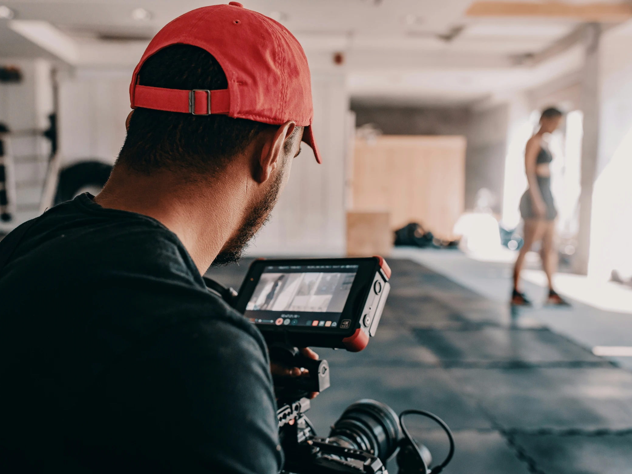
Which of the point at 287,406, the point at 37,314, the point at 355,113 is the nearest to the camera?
the point at 37,314

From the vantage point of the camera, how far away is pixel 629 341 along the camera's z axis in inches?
112

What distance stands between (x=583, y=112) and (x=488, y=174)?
3.66 meters

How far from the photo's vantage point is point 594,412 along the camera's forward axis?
74.9 inches

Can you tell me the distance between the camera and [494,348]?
2.64m

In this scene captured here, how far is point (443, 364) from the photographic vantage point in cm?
241

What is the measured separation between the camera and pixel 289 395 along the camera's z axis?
2.45 feet

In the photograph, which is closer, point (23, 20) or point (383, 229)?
point (23, 20)

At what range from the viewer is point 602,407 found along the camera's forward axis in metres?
1.94

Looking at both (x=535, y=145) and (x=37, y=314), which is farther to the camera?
(x=535, y=145)

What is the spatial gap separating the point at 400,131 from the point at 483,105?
62.0 inches

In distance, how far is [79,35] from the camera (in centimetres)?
602

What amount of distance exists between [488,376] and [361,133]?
22.9ft

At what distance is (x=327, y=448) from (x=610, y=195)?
522cm

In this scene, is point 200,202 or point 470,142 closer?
point 200,202

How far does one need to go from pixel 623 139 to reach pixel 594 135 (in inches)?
10.1

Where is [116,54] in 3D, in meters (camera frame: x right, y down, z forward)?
(-2.51, -2.29, 6.29)

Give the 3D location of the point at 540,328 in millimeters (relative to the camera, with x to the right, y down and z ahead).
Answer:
(1324, 542, 3024)

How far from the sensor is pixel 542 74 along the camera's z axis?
22.8ft

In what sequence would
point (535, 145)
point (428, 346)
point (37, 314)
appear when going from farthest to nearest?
1. point (535, 145)
2. point (428, 346)
3. point (37, 314)

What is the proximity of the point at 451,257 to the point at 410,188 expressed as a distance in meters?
2.59

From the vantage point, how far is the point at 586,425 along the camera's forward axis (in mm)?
1799

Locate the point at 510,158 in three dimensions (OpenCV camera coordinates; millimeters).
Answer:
(3134, -1257, 8226)
